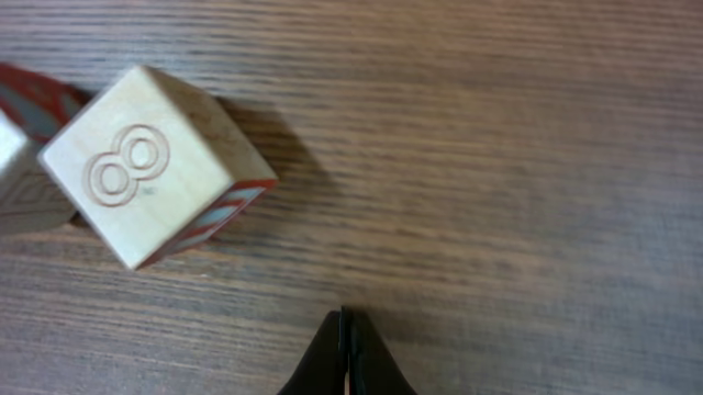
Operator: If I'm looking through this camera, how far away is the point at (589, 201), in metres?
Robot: The camera is 0.090 metres from the point at (589, 201).
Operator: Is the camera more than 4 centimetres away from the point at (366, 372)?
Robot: yep
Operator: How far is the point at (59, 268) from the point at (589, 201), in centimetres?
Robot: Straight line: 14.9 centimetres.
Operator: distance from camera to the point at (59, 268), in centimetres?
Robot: Around 10.5 centimetres.
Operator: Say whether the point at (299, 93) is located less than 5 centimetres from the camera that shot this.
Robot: nope
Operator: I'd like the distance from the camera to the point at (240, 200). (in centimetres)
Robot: Approximately 8.4 centimetres.
